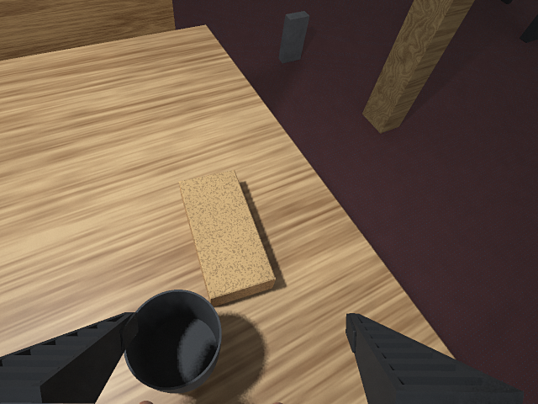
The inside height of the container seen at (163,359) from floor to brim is 45mm.
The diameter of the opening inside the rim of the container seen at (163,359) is 46mm.
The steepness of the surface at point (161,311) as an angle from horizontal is 88 deg.
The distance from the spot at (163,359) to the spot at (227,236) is 87mm.
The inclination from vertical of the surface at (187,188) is 90 deg.
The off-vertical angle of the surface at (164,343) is 90 deg.
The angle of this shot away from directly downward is 34 deg.
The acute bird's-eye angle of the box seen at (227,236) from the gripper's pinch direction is 69 deg.
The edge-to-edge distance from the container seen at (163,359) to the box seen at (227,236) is 10mm.
